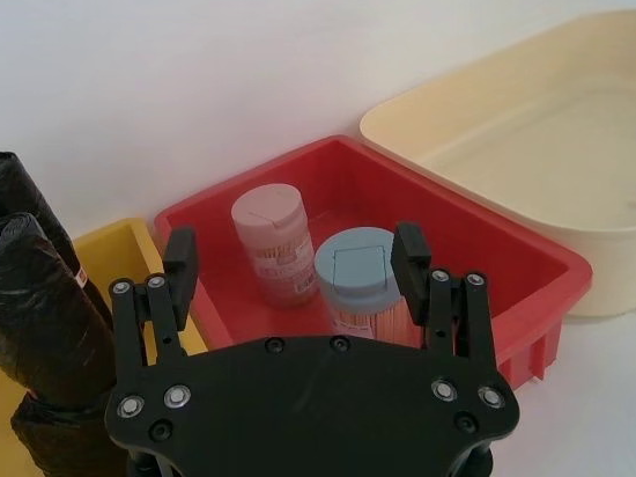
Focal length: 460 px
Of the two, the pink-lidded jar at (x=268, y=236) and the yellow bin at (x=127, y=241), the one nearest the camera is the pink-lidded jar.
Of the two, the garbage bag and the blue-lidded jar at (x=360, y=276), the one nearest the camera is the garbage bag.
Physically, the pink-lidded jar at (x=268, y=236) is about 3.5 inches in length.
